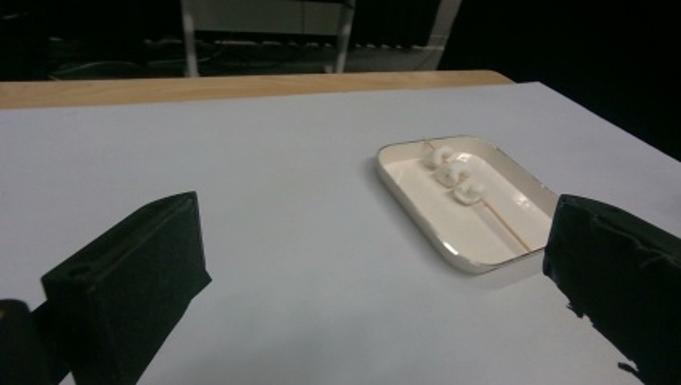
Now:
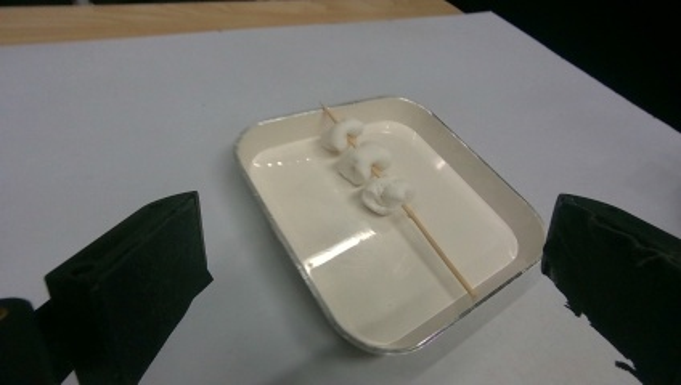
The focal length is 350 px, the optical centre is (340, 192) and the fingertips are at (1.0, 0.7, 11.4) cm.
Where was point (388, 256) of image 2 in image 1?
[471, 228]
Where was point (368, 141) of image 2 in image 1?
[455, 161]
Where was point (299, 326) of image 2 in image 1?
[422, 254]
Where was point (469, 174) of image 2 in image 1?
[523, 186]
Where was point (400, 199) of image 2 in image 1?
[480, 193]
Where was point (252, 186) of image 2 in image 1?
[389, 179]
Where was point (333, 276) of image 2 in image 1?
[439, 232]
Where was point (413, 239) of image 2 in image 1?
[488, 220]
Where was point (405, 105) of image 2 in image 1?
[477, 142]
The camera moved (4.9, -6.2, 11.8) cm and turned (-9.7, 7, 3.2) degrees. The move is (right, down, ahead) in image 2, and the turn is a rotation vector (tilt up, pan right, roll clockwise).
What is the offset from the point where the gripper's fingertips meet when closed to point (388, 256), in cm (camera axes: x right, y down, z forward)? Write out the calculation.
Match in image 1: (471, 228)
Lens distortion: small
With the camera's turn undone = (471, 228) rotated by (9.7, -7, -3.2) degrees = (424, 162)
Parallax in y = 162 - 256 = -94 px
Pixels from centre = 162 - 192 = -30 px
Depth = (focal length * move down - pixels from centre * move ahead) / parallax = (350 * (-6.2) - (-30) * 11.8) / (-94) = (-2170 - (-354)) / (-94) = -1816 / (-94) = 19.3 cm
Right of the camera = (x - centre x) * depth / focal length = (388 - 340) * 19.3 / 350 = 2.6 cm
Down from the camera = (y - centre y) * depth / focal length = (256 - 192) * 19.3 / 350 = 3.5 cm
From the fingertips = (right, down, depth) - fingertips = (2.6, 3.5, 19.3) - (1.0, 0.7, 11.4) = (1.6, 2.8, 7.9) cm
Between the fingers? no
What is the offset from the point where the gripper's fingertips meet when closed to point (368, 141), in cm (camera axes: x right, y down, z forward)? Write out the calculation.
Match in image 1: (455, 161)
Lens distortion: small
With the camera's turn undone = (455, 161) rotated by (9.7, -7, -3.2) degrees = (408, 96)
Parallax in y = 96 - 141 = -45 px
Pixels from centre = 96 - 192 = -96 px
Depth = (focal length * move down - pixels from centre * move ahead) / parallax = (350 * (-6.2) - (-96) * 11.8) / (-45) = (-2170 - (-1132.8)) / (-45) = -1037.2 / (-45) = 23.0 cm
Right of the camera = (x - centre x) * depth / focal length = (368 - 340) * 23.0 / 350 = 1.8 cm
Down from the camera = (y - centre y) * depth / focal length = (141 - 192) * 23.0 / 350 = -3.4 cm
From the fingertips = (right, down, depth) - fingertips = (1.8, -3.4, 23.0) - (1.0, 0.7, 11.4) = (0.8, -4.1, 11.6) cm
Between the fingers? no
